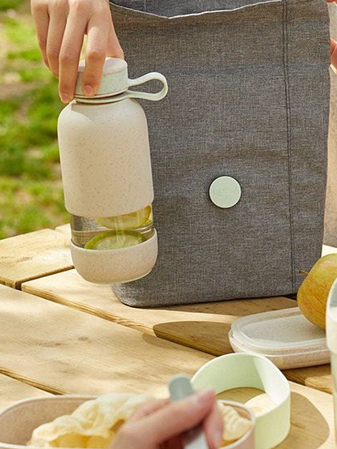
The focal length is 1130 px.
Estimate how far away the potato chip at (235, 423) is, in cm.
122.8
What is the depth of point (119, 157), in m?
1.435
